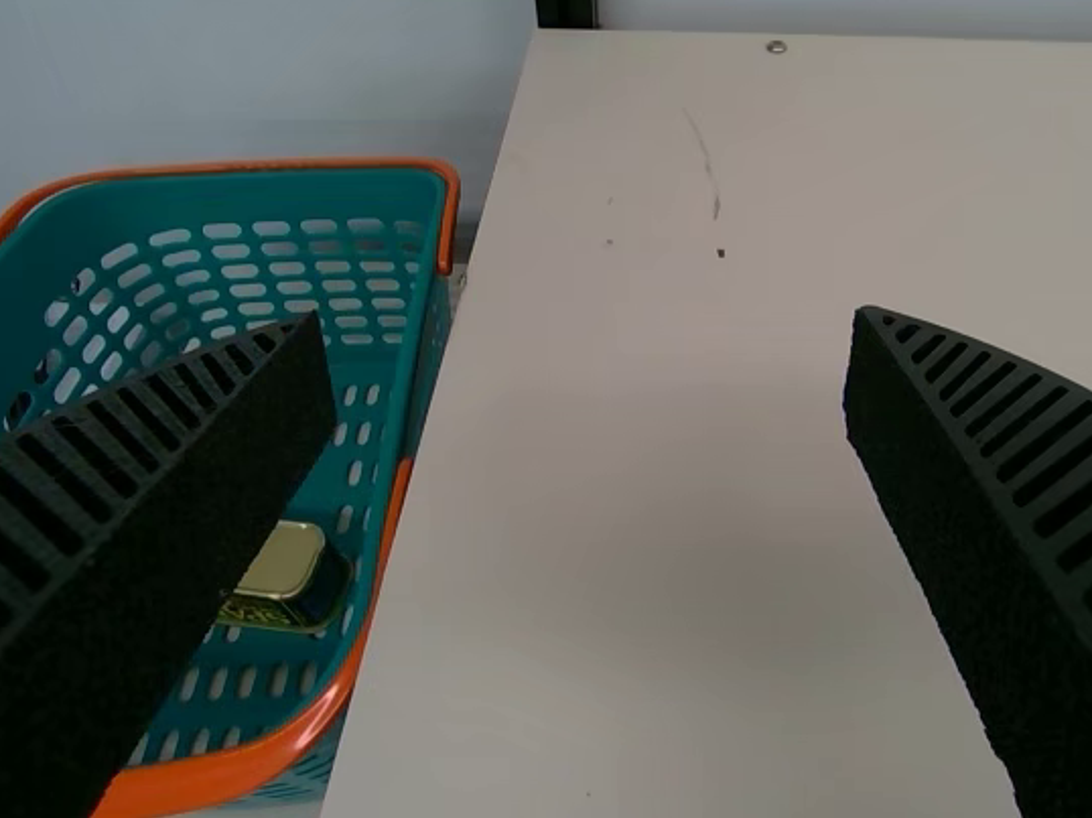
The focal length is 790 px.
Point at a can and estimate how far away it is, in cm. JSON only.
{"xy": [297, 567], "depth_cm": 47.8}
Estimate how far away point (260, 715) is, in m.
0.471
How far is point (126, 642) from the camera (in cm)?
8.0
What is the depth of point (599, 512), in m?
0.313
